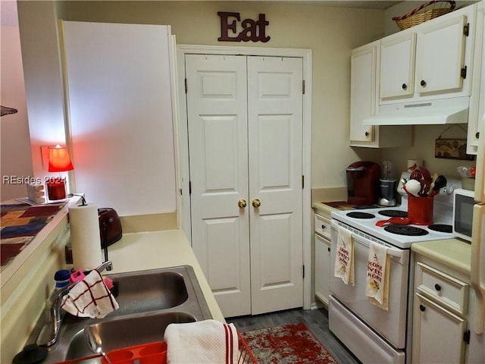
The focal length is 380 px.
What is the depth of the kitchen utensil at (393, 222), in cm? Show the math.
Endpoints: (375, 223), (410, 220)
True size ≈ 22.6 cm
Size in the image = sqrt((410 - 375)^2 + (223 - 220)^2) = 35 px
Distance = focal length * true size / size in the image = 380 * 22.6 / 35 = 245.4 cm
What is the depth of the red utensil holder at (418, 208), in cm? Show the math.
Endpoints: (420, 196), (420, 225)
True size ≈ 18.5 cm
Size in the image = 225 - 196 = 29 px
Distance = focal length * true size / size in the image = 380 * 18.5 / 29 = 242.4 cm
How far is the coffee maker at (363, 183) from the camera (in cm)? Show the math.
Endpoints: (362, 160), (363, 206)
True size ≈ 36.9 cm
Size in the image = sqrt((363 - 362)^2 + (206 - 160)^2) = 46 px
Distance = focal length * true size / size in the image = 380 * 36.9 / 46 = 304.8 cm
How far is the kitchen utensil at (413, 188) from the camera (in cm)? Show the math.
Endpoints: (414, 179), (414, 196)
True size ≈ 10.7 cm
Size in the image = 196 - 179 = 17 px
Distance = focal length * true size / size in the image = 380 * 10.7 / 17 = 239.2 cm
